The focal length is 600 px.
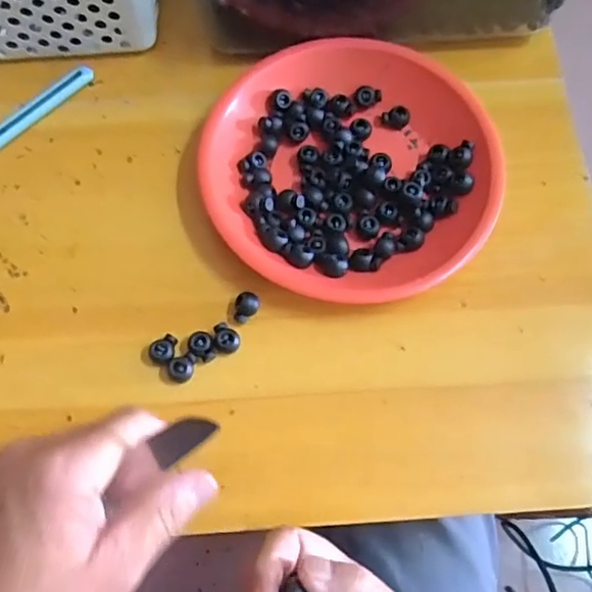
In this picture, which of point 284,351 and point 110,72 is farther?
point 110,72

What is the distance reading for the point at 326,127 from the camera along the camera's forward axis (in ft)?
1.398

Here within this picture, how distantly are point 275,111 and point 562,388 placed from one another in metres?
0.265

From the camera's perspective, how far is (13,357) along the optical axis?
1.229 feet

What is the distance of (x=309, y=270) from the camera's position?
0.384 meters

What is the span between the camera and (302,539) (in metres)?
0.312

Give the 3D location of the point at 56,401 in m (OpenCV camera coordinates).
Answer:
(-0.146, 0.064, 0.366)

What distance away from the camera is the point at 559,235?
0.408 m

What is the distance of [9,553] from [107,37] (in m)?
0.353

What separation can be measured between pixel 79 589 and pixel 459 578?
0.314 m

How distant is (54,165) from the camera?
16.64 inches

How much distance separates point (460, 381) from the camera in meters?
0.373

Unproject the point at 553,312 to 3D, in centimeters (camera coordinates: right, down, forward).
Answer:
(16.6, 1.1, 38.7)

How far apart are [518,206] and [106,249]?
0.280m

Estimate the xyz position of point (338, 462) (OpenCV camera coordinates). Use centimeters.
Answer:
(2.5, 9.9, 35.8)

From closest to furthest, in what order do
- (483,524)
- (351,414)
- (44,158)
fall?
(351,414), (44,158), (483,524)

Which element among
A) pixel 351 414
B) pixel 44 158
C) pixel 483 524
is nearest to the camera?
pixel 351 414

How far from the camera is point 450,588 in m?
0.448

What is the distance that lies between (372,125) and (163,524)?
0.300m

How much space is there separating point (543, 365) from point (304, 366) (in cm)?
14.9

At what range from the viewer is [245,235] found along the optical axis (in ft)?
1.253

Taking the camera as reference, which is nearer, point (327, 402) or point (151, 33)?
point (327, 402)

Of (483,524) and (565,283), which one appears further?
(483,524)
